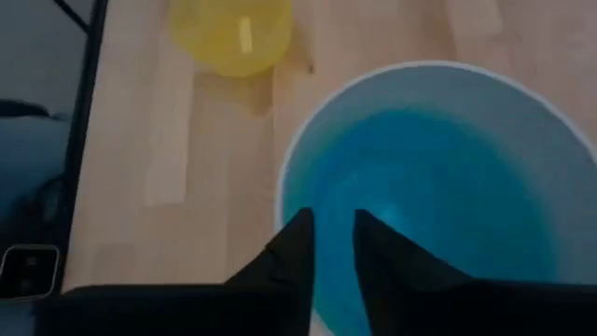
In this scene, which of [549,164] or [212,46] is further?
[212,46]

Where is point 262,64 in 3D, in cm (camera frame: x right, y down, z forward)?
(-3.8, -10.5, 30.6)

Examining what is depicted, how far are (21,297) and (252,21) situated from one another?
329mm

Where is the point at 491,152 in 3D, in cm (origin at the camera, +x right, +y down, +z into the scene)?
(11.4, -1.0, 17.9)

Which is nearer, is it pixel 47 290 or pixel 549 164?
pixel 549 164

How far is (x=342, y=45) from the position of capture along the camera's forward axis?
0.977 feet

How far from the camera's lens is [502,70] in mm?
266

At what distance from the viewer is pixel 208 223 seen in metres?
0.27

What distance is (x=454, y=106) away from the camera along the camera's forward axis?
0.17 m

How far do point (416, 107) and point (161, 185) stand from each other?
0.24m

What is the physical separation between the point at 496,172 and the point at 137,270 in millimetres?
293

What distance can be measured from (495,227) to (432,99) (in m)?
0.09

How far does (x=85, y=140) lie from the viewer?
1.045ft

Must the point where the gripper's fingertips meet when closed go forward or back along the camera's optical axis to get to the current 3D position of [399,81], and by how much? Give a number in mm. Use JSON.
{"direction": "forward", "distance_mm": 53}

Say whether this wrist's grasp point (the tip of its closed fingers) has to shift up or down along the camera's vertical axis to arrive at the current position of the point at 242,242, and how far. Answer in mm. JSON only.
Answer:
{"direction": "down", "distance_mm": 45}

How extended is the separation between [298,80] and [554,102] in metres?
0.22

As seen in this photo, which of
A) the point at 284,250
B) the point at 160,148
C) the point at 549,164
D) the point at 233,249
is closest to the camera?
the point at 284,250

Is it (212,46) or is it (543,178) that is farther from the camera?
(212,46)

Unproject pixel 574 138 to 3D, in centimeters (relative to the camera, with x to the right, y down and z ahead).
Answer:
(13.7, -1.5, 15.0)

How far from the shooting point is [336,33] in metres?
0.30

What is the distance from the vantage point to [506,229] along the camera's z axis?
0.18 meters

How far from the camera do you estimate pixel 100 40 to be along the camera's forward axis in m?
0.35

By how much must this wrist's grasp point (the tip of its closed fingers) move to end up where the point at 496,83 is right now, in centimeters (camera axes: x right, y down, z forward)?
(9.5, -6.4, 5.2)

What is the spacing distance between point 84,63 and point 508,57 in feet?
1.46

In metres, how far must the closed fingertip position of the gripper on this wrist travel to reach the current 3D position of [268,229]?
0.16

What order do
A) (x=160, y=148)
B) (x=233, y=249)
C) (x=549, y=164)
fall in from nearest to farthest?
(x=549, y=164)
(x=233, y=249)
(x=160, y=148)

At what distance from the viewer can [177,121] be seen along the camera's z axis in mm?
305
